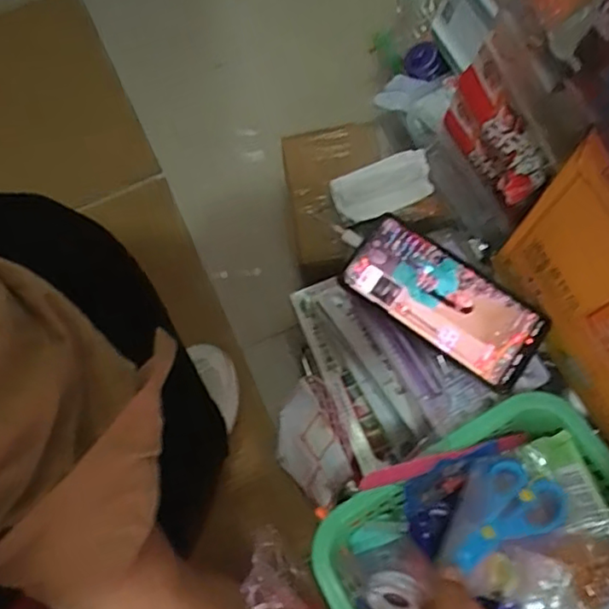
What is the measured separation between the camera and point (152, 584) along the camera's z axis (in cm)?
26.8

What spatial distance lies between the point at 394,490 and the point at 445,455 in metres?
0.046

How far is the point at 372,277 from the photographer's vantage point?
487 mm

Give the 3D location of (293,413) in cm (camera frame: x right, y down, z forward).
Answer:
(-1.2, 12.3, 67.6)

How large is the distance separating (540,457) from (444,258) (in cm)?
17.4

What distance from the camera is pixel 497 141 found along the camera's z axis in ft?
1.563

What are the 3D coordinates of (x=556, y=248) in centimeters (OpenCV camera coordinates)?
(18.2, -4.0, 43.2)

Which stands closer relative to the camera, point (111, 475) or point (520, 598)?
point (111, 475)

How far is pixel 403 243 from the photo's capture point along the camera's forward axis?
49.5 centimetres

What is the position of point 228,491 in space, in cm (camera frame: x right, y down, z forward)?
(-8.9, 21.8, 69.6)

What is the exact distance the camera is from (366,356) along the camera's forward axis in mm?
570

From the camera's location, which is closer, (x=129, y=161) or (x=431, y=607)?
(x=431, y=607)

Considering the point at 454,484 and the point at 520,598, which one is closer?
the point at 520,598

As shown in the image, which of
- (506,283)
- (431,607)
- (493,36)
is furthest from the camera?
(506,283)

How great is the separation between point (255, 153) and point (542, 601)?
2.040 feet

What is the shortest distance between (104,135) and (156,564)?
1052mm

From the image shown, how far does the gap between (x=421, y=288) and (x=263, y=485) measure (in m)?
0.340

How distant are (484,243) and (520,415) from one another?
0.200m

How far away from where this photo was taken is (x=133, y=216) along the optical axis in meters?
0.788

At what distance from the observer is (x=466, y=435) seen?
459mm

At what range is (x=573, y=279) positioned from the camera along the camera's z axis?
0.430 metres

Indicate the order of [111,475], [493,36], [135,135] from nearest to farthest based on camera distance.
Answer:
[111,475] < [493,36] < [135,135]

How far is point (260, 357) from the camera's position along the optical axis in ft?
2.437
